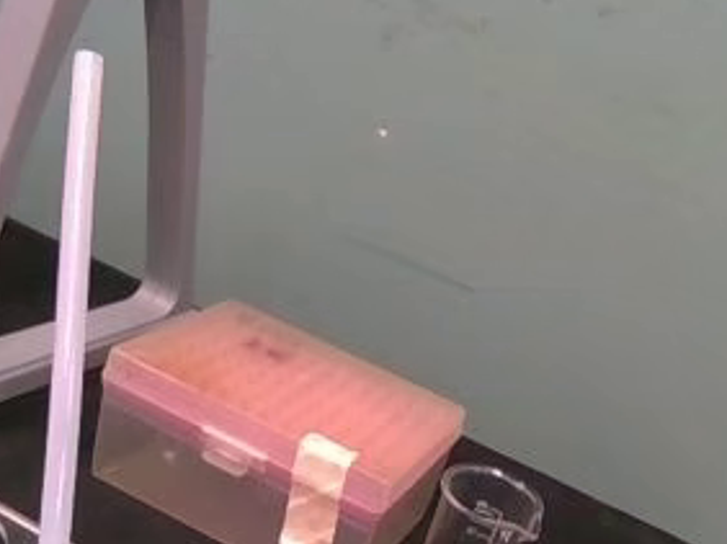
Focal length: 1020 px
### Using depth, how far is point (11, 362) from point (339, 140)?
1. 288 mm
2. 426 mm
2

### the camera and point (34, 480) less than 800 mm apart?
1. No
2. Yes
2

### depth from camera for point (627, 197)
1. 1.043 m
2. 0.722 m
2

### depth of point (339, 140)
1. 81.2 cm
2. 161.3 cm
1

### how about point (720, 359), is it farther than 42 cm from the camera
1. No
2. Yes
2

